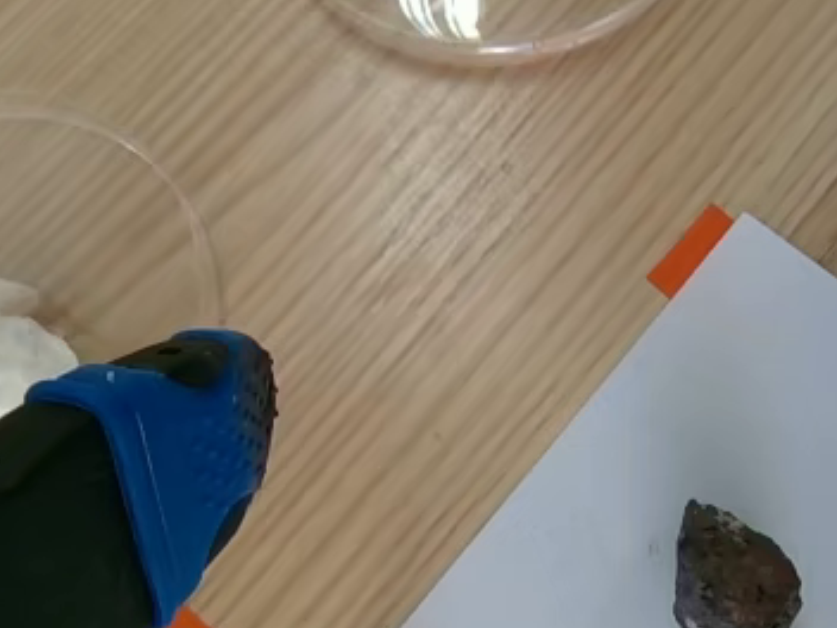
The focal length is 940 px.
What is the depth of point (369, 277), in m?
0.175
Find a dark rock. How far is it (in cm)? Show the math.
Position in the image: (735, 593)
Edge pixels: (673, 592), (799, 599)
Size in pixels = √((799 − 673)² + (599 − 592)²) = 126 px
Physical size ≈ 1.9 cm
Distance from the camera = focal length × physical size ÷ size in pixels = 940 × 1.9 ÷ 126 = 14.2 cm
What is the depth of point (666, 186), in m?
0.175
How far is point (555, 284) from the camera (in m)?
0.172
